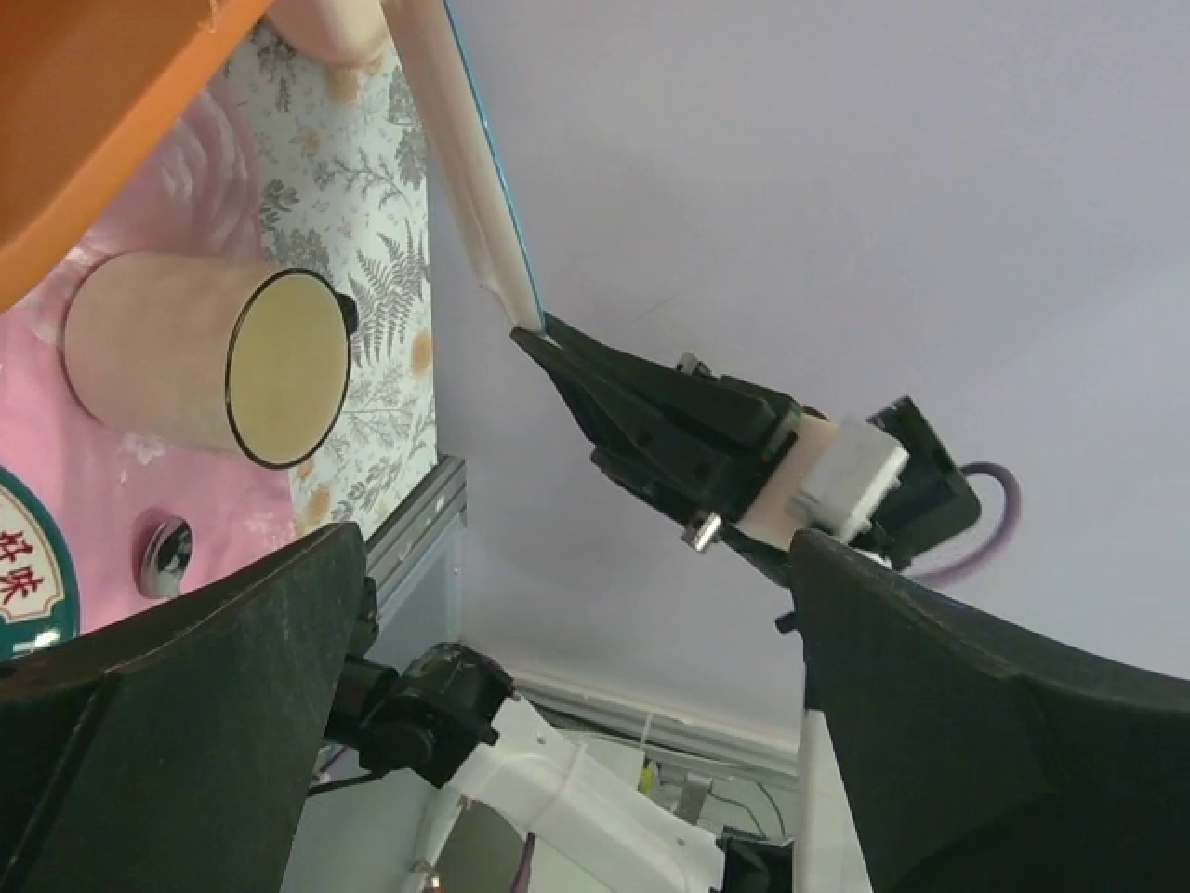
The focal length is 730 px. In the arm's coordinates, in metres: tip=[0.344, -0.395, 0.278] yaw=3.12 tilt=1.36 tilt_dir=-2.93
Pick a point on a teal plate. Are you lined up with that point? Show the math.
Teal plate: at (39, 585)
Going straight down, the gripper lands: left of the picture
Gap right in the picture ≈ 0.041 m
Gap up in the picture ≈ -0.113 m
Picture right, in the arm's axes = (cos(yaw), sin(yaw)) = (cos(3.12), sin(3.12)) = (-1.000, 0.022)
Picture up, in the arm's axes = (-sin(yaw), cos(yaw)) = (-0.022, -1.000)
Move = gap right × picture right + gap up × picture up = 0.041 × (-1.000, 0.022) + (-0.113) × (-0.022, -1.000) = (-0.039, 0.114) m
Goal = tip + move = (0.344, -0.395) + (-0.039, 0.114) = (0.305, -0.281) m
Distance to move = √((-0.039)² + 0.114²) = 0.120 m
Lined up (within 0.02 m)? 0.120 ≥ 0.02, so no
